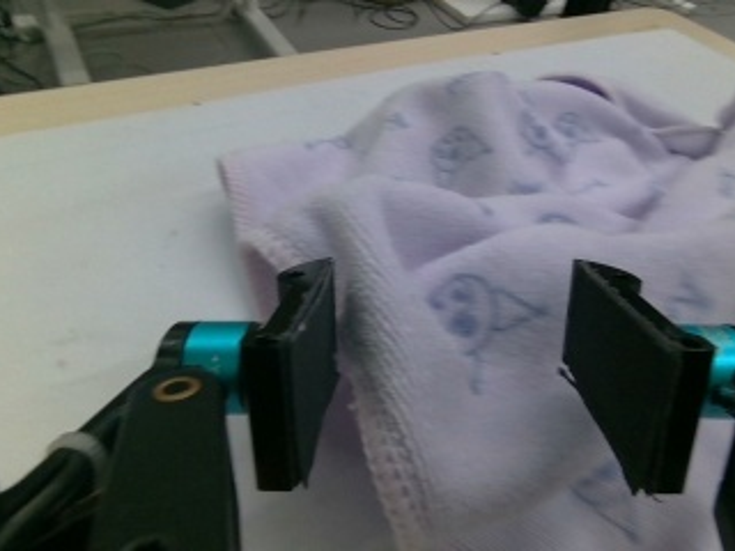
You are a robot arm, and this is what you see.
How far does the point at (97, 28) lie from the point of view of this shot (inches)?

66.1 in

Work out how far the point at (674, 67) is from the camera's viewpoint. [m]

0.351 m

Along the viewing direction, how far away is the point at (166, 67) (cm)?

155.3 cm

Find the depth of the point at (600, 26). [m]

0.438 m

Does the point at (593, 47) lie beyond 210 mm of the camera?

Yes

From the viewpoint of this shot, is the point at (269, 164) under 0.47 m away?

Yes

